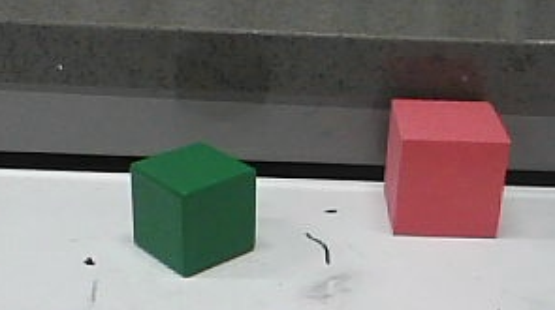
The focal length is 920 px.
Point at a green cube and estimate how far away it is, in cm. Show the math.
Pixel: (192, 190)
Edge pixels: (191, 145), (198, 271)
Span in pixels = √((198 − 191)² + (271 − 145)²) = 126 px
Real span ≈ 7.0 cm
Depth = focal length × real span / span in pixels = 920 × 7.0 / 126 = 51.1 cm
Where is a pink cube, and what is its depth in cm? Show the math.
Pixel: (448, 147)
Edge pixels: (443, 236), (449, 103)
Span in pixels = √((449 − 443)² + (236 − 103)²) = 133 px
Real span ≈ 8.0 cm
Depth = focal length × real span / span in pixels = 920 × 8.0 / 133 = 55.3 cm
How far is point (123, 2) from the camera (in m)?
0.60
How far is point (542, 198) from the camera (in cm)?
58.3
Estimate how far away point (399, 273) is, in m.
0.50
